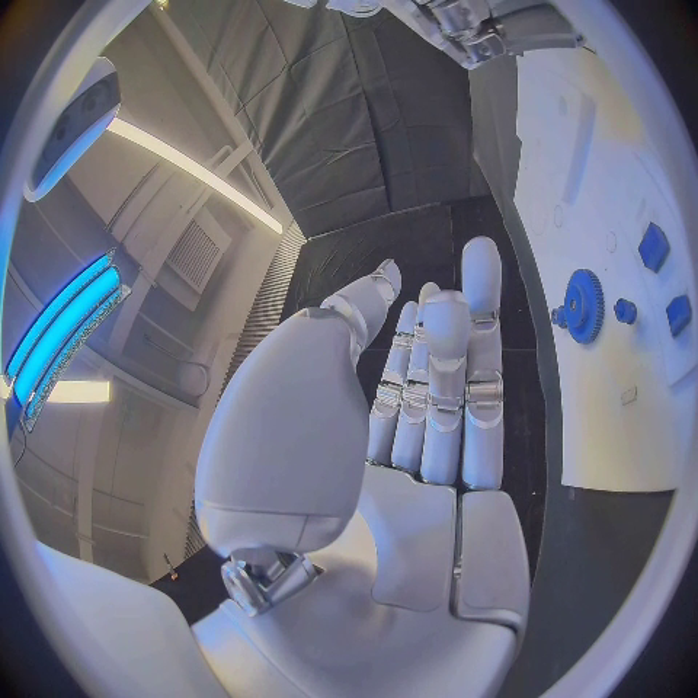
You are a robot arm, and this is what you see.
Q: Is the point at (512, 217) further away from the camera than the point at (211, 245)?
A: Nope
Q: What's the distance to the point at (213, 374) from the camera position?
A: About 1.45 metres
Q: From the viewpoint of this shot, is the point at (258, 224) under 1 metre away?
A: Nope
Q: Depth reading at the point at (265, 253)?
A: About 1.91 metres
